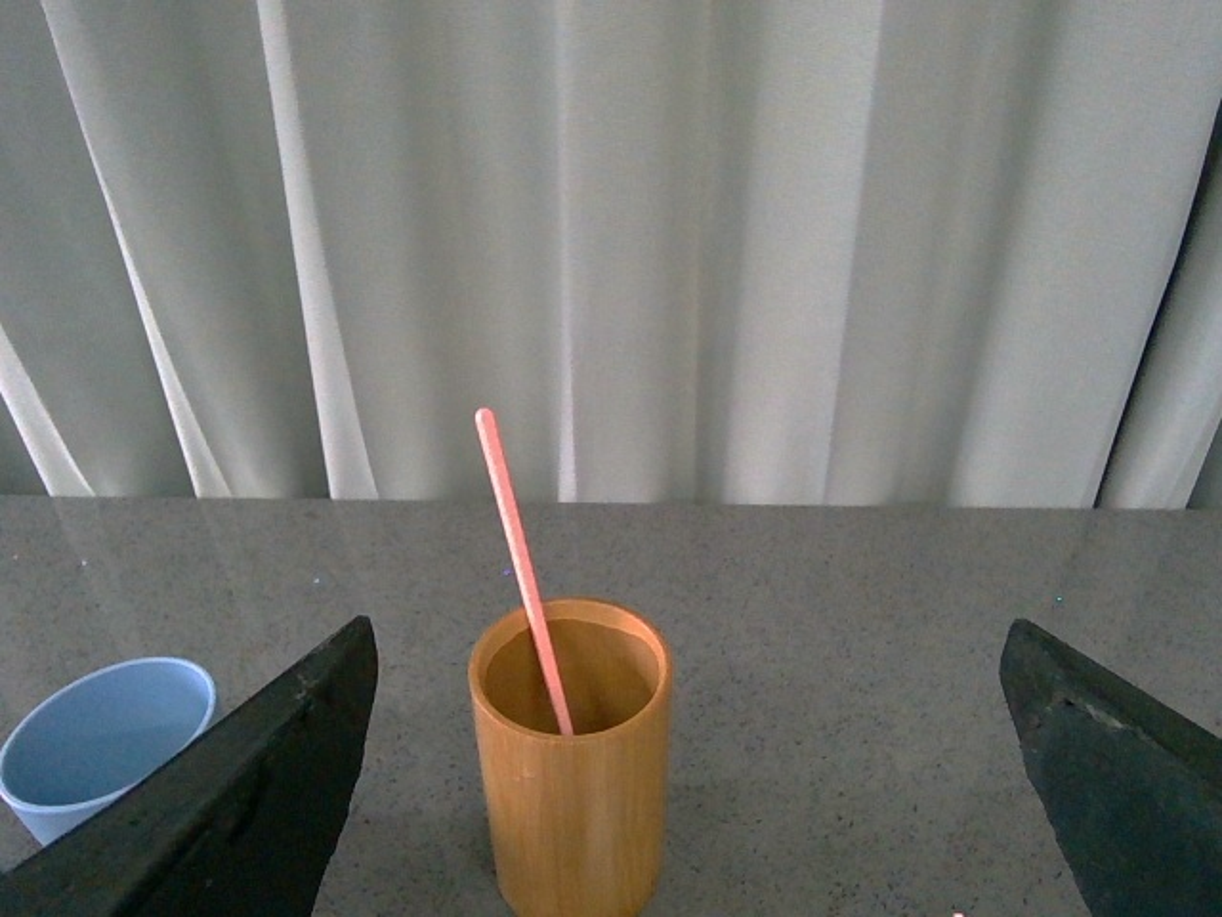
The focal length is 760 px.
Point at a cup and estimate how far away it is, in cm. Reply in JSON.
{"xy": [575, 801], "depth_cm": 29.1}
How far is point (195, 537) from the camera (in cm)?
62.0
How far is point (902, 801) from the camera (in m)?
0.40
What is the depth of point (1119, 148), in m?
0.50
